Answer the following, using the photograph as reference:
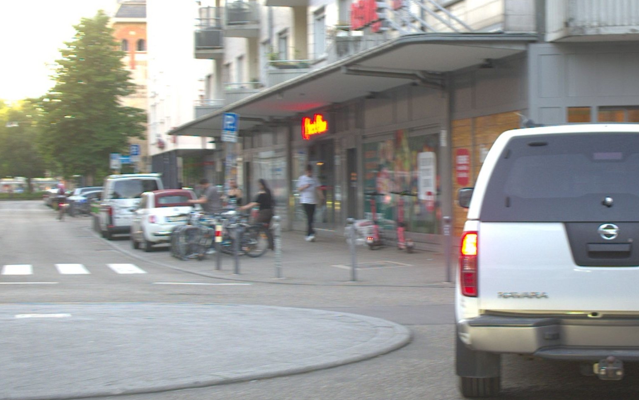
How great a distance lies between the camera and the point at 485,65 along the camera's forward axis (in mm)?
25113

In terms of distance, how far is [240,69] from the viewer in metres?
52.2

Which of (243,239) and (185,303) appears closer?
(185,303)

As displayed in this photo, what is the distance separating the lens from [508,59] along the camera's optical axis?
23.9 m

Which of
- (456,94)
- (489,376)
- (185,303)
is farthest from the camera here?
(456,94)

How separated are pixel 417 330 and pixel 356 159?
72.4ft

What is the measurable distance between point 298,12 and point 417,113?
11.3 m

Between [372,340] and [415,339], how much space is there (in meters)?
0.37

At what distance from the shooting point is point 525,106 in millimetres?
23116

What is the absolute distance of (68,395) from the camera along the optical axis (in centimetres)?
932

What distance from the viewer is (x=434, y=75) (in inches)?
1045

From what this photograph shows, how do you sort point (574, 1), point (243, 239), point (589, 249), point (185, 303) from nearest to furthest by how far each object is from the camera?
point (589, 249), point (185, 303), point (574, 1), point (243, 239)

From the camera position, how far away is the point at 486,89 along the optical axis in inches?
989

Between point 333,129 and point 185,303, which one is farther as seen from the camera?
point 333,129

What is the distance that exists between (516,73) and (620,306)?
52.1 ft

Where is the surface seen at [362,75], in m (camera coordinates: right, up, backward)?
(0.86, 2.46, -28.38)

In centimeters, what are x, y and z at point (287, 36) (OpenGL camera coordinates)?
(-96, 480, -4198)

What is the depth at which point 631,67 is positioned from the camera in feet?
72.3

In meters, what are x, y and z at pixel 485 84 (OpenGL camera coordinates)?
(2.94, 2.03, -25.11)

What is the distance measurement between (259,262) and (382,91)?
6480mm

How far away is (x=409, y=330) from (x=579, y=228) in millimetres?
5081

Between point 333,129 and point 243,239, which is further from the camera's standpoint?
point 333,129

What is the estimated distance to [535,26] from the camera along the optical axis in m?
22.4
